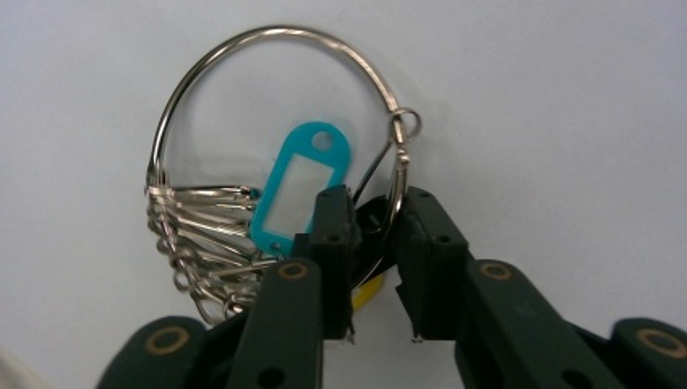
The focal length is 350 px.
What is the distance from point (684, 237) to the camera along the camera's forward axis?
0.103 m

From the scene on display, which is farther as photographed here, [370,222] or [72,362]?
[72,362]

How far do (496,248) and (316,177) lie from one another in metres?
0.062

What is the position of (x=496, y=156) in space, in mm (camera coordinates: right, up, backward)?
(47, 12, -108)

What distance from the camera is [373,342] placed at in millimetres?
127

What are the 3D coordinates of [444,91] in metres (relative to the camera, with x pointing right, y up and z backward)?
(0.031, 0.031, -0.107)

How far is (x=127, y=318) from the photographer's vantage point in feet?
0.481

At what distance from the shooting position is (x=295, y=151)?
0.358 ft

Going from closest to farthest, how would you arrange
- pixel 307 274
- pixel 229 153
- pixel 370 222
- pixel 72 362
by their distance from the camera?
pixel 307 274, pixel 370 222, pixel 229 153, pixel 72 362

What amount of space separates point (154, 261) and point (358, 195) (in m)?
0.087

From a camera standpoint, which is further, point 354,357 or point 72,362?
point 72,362

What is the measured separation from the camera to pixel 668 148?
10.0 centimetres

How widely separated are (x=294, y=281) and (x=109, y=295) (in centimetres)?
12.1

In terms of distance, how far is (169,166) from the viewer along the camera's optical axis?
5.08 inches

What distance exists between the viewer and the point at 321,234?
0.076 metres

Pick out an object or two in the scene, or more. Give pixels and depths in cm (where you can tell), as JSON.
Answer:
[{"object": "blue tag", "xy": [298, 185], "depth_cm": 11.4}, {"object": "big metal key ring", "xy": [277, 106]}]

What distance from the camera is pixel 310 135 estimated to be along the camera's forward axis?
0.352 feet

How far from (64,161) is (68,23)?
5.1cm
